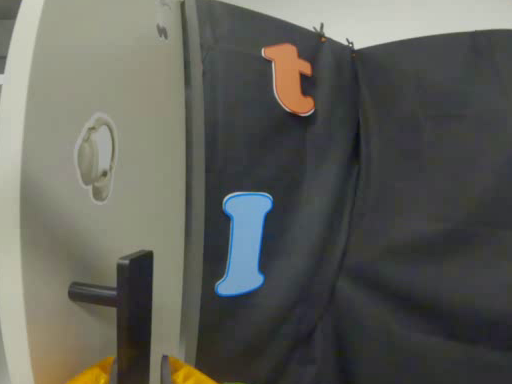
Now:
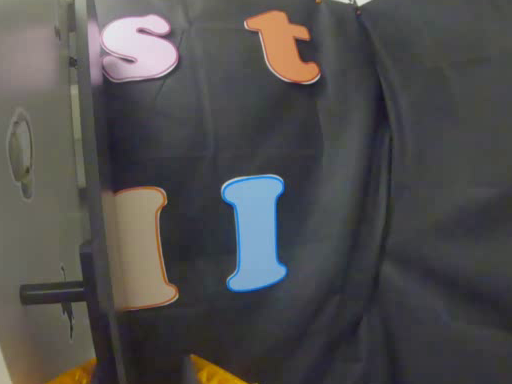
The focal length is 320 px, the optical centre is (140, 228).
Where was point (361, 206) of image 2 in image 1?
[330, 227]
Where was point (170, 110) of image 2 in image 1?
hidden
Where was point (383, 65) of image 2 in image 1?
[366, 108]
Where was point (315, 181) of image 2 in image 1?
[296, 203]
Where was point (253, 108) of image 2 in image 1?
[257, 130]
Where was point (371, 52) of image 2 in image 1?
[357, 94]
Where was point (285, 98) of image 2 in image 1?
[283, 125]
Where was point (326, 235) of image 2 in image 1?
[299, 250]
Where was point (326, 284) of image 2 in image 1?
[294, 293]
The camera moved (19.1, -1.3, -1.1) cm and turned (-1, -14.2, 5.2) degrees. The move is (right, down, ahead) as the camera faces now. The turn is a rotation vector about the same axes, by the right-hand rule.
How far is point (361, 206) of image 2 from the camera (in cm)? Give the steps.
Match in image 1: (330, 227)
Lens distortion: too large to triangulate
Depth ≈ 72.6 cm
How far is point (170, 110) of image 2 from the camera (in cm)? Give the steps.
Match in image 1: hidden, so can't triangulate
Depth ≈ 68.2 cm
